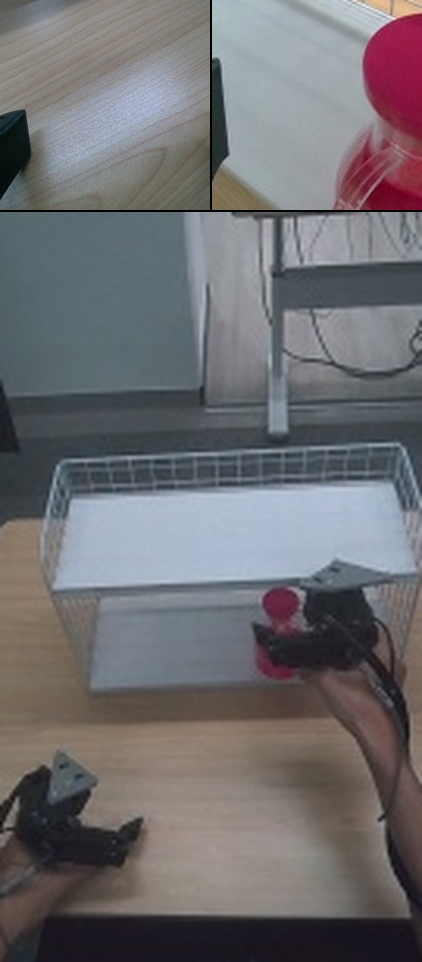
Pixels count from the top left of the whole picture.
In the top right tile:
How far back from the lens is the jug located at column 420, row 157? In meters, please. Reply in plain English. Estimated at 0.122 metres.
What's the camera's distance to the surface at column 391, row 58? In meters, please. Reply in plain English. Close to 0.120 metres.
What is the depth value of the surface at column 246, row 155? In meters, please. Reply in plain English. About 0.245 metres from the camera.
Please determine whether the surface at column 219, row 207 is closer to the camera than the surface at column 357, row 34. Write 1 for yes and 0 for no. 1
